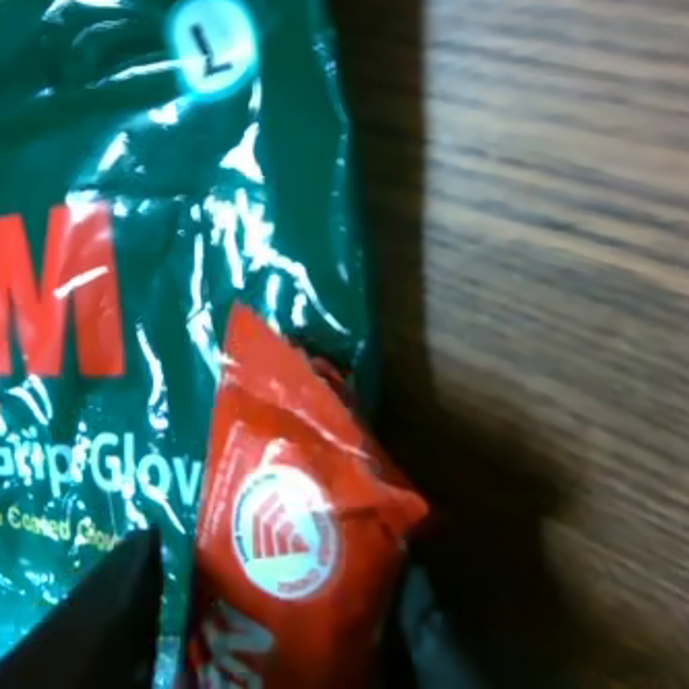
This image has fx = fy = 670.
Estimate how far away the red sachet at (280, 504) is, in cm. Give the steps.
Actual size ≈ 2.7 cm
Edges: (203, 494), (421, 523)
Size in pixels = √((421 − 203)² + (523 − 494)²) = 220 px
Distance = focal length × actual size / size in pixels = 670 × 2.7 / 220 = 8.2 cm
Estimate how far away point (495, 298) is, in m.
0.087
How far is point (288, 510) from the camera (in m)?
0.078
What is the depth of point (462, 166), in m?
0.088
